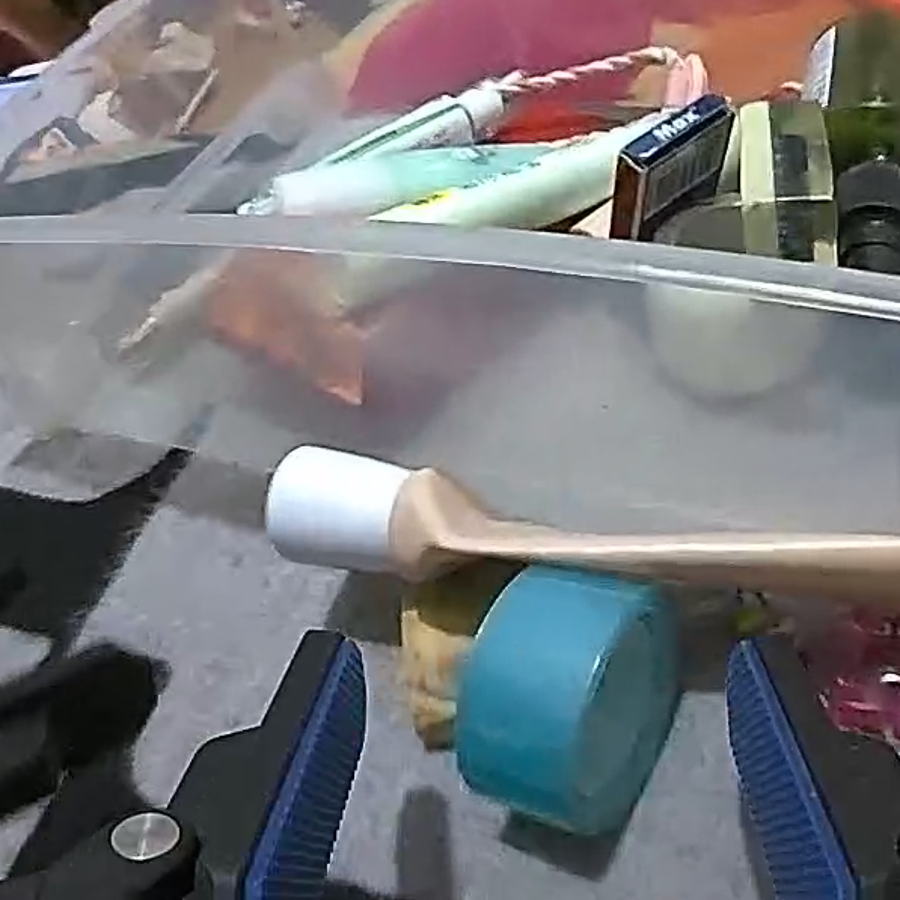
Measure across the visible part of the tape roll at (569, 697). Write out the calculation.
Physical size ≈ 3.6 cm
Edge pixels: (528, 815), (607, 576)
Size in pixels = √((607 - 528)² + (815 - 576)²) = 252 px
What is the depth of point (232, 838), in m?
0.078
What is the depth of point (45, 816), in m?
0.156
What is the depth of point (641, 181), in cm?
17.3
